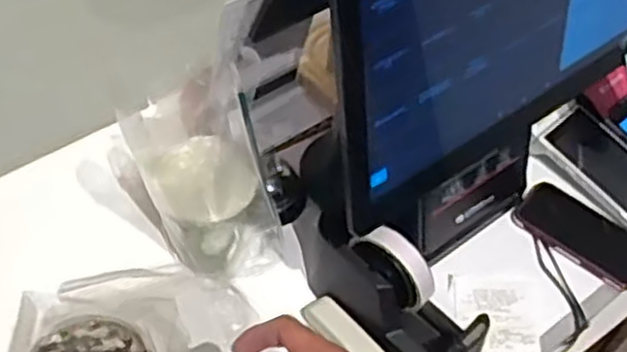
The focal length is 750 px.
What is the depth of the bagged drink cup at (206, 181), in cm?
68.9
